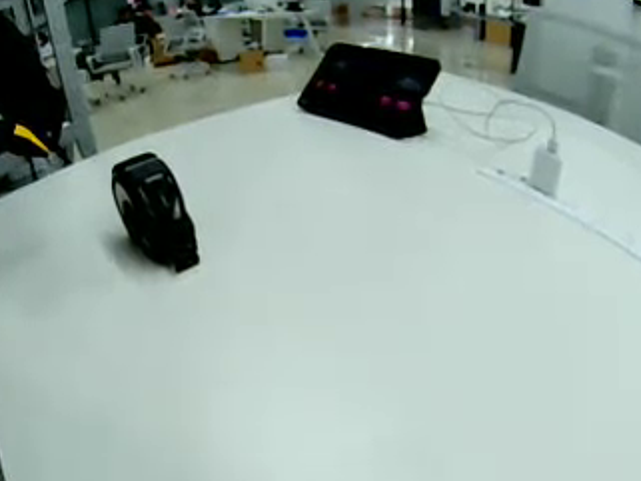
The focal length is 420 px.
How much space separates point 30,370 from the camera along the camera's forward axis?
0.755 ft

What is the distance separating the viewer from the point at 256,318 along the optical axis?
0.29 m

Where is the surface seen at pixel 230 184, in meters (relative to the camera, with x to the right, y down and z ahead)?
(-0.097, -0.063, 0.457)

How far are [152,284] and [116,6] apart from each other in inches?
225.72

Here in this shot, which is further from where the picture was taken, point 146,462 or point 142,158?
point 142,158

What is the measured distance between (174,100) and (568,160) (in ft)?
10.15

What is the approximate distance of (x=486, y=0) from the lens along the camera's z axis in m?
4.71

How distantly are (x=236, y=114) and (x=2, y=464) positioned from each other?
621mm

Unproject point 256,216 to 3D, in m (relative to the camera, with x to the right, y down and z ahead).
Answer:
(-0.061, -0.023, 0.401)

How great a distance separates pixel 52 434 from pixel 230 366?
4.73 inches

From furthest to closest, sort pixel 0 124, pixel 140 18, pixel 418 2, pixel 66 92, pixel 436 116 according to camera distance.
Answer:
pixel 418 2 → pixel 140 18 → pixel 66 92 → pixel 436 116 → pixel 0 124

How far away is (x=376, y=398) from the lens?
235 millimetres

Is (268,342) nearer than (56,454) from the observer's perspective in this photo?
No

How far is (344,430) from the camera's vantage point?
216 millimetres

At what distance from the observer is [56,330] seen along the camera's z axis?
0.26 metres

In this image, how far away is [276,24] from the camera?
397.3 centimetres

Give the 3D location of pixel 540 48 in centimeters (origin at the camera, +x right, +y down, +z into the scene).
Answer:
(62.4, -53.6, 97.4)

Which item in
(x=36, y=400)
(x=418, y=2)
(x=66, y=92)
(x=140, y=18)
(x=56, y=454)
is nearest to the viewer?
(x=56, y=454)

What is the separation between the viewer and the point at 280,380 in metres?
0.24

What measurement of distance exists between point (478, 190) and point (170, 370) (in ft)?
1.25

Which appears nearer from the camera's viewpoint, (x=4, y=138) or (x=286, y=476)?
(x=286, y=476)

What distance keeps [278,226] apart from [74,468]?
26.6 centimetres

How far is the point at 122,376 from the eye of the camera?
9.26 inches
